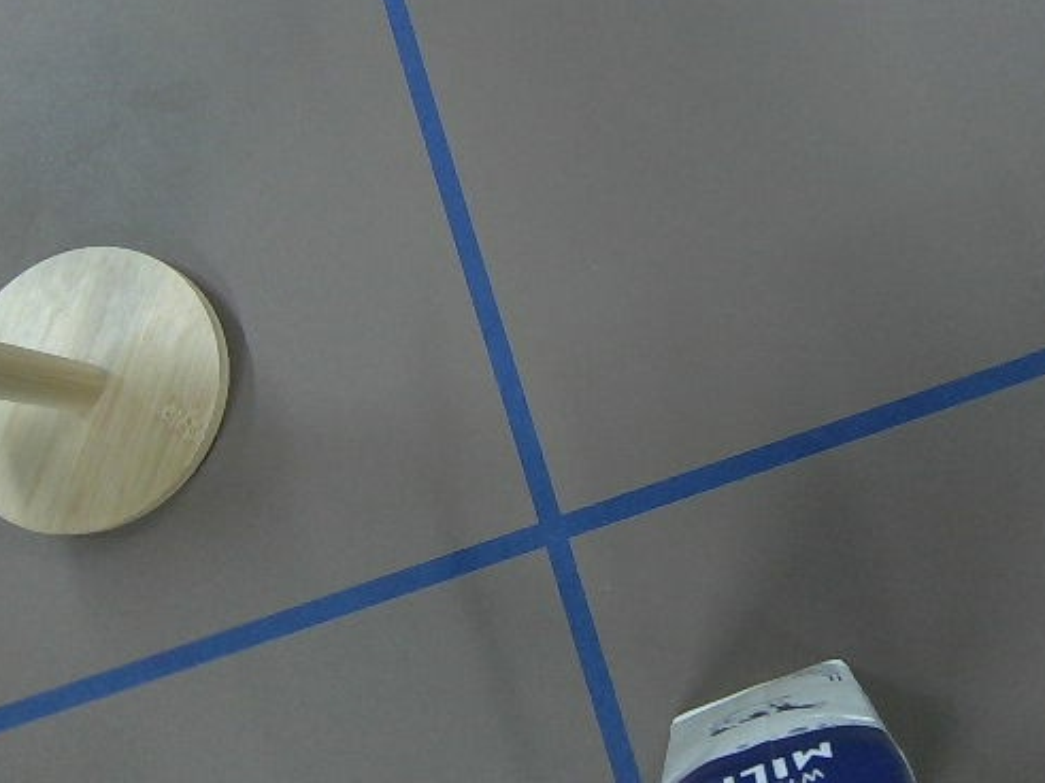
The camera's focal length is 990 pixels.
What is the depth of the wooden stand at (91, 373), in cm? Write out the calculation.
Physical span ≈ 12.7 cm
Edges: (91, 247), (91, 532)
Apparent span = 532 - 247 = 285 px
Depth = focal length × physical span / apparent span = 990 × 12.7 / 285 = 44.1 cm
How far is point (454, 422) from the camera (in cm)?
43.2
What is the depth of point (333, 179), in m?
0.463
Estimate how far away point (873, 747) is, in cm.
27.2
